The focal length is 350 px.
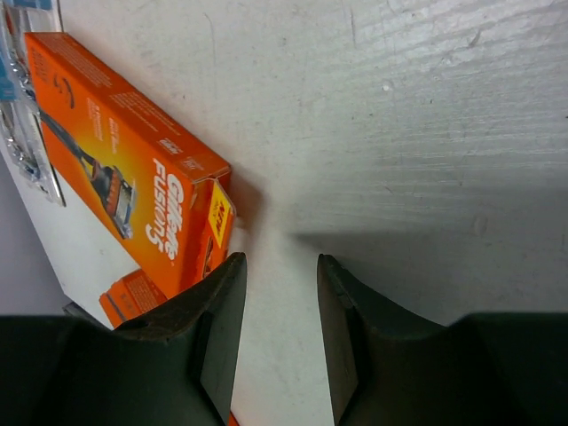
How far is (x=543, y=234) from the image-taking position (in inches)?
3.68

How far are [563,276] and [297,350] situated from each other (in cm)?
13.2

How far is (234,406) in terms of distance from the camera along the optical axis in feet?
0.92

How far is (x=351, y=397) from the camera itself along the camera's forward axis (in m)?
0.07

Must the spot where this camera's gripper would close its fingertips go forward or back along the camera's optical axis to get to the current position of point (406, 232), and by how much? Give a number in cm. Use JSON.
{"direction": "back", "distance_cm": 2.9}

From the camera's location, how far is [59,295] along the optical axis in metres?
0.63

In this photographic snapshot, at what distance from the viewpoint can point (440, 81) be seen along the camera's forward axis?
0.10m

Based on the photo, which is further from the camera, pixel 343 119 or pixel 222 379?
pixel 343 119

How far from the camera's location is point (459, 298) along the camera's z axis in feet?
0.38

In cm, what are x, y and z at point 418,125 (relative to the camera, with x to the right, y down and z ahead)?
(4.1, -2.6, 10.5)

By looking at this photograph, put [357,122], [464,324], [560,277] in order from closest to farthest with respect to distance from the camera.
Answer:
[464,324] < [560,277] < [357,122]

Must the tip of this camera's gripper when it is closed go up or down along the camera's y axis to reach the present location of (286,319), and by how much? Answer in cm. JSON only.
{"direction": "down", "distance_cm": 3.9}

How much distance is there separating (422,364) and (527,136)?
2.93 inches

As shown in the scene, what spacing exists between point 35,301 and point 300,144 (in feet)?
2.19

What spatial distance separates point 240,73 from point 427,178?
8.6cm

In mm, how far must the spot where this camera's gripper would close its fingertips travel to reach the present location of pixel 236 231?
45

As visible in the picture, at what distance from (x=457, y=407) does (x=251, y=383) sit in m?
0.24

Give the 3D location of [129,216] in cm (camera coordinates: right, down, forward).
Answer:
(-9.5, 0.3, 21.6)

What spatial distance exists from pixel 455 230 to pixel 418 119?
0.04 m

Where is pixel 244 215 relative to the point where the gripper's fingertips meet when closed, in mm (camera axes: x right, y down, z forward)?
(-16, -17, 29)

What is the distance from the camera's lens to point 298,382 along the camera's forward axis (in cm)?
20.3

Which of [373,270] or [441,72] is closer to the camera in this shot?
[441,72]

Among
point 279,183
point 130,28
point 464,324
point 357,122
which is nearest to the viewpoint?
point 464,324

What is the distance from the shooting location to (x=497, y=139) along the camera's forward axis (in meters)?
0.09

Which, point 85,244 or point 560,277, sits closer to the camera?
point 560,277

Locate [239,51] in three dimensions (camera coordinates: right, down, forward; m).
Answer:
(-0.017, -0.065, 0.141)

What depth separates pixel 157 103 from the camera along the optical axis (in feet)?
0.63
